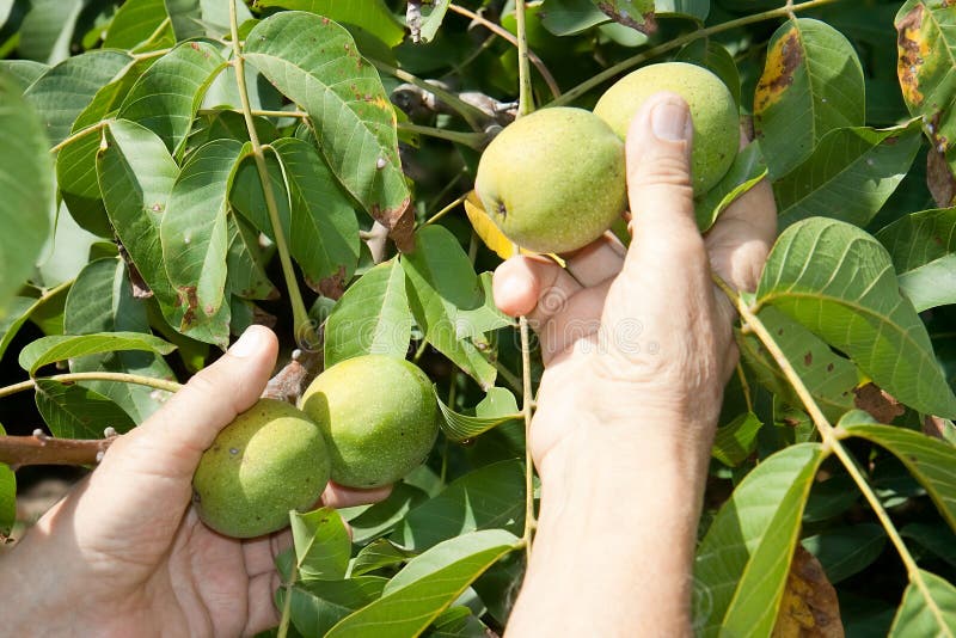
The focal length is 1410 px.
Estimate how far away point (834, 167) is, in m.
0.535
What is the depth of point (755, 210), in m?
0.527
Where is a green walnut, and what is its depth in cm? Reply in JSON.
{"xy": [553, 179], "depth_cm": 47.5}
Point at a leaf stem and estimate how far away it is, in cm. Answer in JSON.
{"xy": [831, 437], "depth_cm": 44.2}
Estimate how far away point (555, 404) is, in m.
0.521
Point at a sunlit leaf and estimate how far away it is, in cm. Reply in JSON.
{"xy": [337, 104], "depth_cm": 51.8}
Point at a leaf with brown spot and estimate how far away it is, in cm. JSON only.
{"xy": [806, 92], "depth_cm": 55.2}
